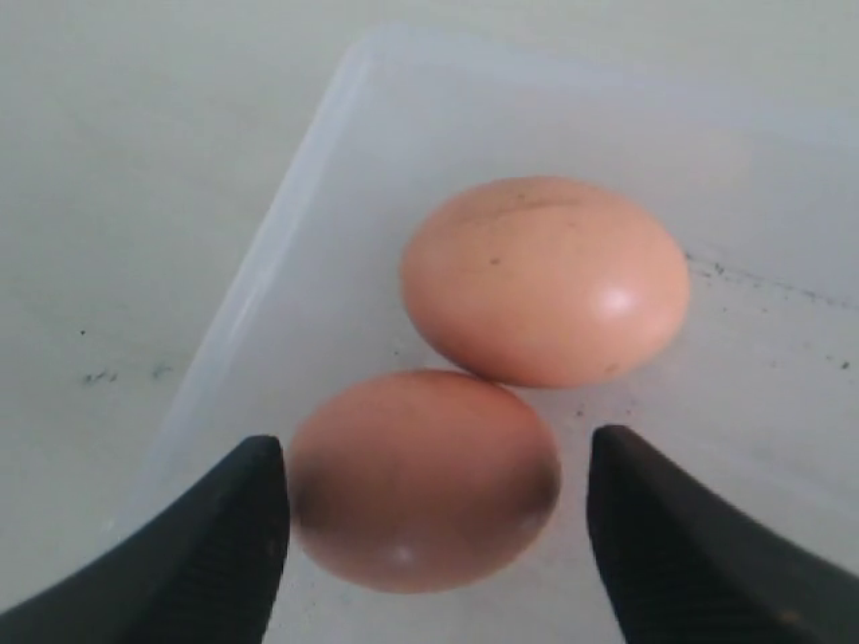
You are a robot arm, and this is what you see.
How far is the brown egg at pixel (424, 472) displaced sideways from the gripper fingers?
Left 2 millimeters
